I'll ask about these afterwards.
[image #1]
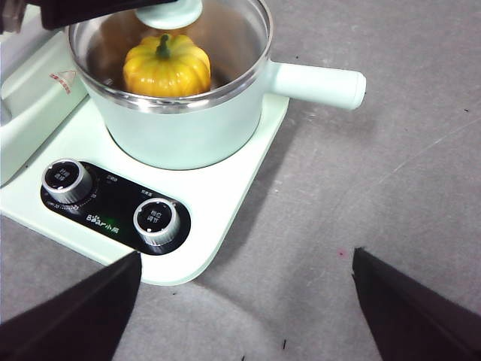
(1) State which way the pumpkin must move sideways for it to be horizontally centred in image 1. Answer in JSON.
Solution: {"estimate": "right"}
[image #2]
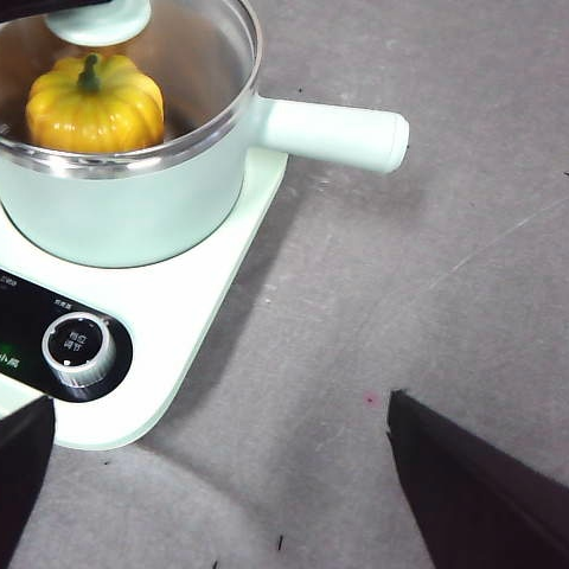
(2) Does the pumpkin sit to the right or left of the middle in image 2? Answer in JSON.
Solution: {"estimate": "left"}
